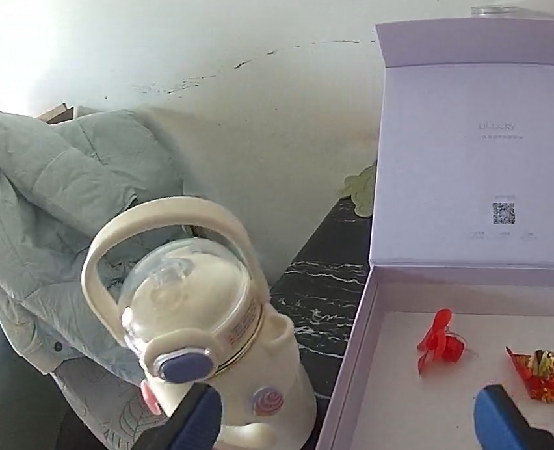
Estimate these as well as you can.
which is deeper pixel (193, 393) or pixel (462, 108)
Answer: pixel (462, 108)
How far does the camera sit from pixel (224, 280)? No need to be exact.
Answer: 8 inches
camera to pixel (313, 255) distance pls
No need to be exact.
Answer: 18 inches
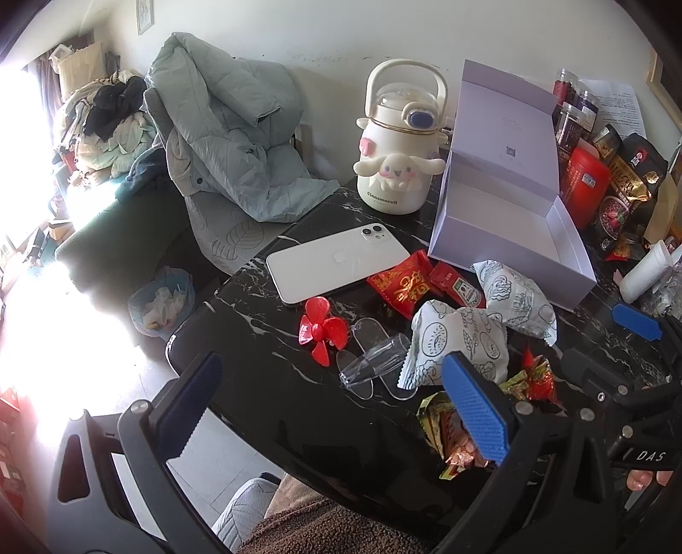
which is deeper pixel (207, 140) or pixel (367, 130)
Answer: pixel (207, 140)
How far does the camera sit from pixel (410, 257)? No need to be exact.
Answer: 10 inches
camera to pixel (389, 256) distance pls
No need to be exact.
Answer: 11 inches
